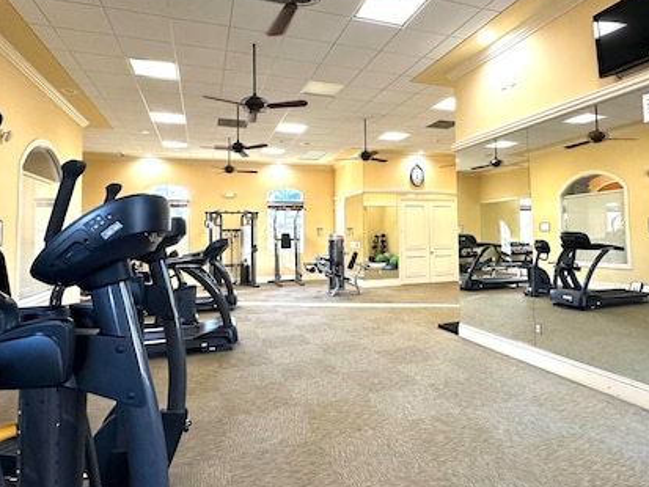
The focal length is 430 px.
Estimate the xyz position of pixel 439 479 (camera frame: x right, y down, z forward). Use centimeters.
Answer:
(64, 128, 243)

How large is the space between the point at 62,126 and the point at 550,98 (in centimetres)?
674

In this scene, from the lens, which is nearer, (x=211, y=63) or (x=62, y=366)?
(x=62, y=366)

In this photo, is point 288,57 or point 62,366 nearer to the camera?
point 62,366

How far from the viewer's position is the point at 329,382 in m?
4.00

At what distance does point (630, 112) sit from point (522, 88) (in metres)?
1.15

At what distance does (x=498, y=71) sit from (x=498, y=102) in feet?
1.20

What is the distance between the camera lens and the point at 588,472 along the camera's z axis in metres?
2.42

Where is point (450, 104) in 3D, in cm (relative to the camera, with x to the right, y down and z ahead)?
(212, -234, 697)

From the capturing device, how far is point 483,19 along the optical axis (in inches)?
164

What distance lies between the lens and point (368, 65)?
5346 mm

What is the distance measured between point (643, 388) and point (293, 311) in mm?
5257

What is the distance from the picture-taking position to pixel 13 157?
517 cm

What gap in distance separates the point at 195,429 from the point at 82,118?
6409mm

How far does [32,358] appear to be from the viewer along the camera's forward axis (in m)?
1.13

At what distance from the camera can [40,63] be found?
528cm

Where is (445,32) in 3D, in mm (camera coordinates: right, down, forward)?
(1304, -2271, 4422)

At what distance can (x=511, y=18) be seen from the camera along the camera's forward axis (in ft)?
13.4

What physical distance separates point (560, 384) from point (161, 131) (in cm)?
803

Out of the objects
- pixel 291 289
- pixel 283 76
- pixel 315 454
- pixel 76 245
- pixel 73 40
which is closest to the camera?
pixel 76 245

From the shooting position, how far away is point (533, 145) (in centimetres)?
459

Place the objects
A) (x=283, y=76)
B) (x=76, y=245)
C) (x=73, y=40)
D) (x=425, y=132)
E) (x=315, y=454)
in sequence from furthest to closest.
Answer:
(x=425, y=132), (x=283, y=76), (x=73, y=40), (x=315, y=454), (x=76, y=245)
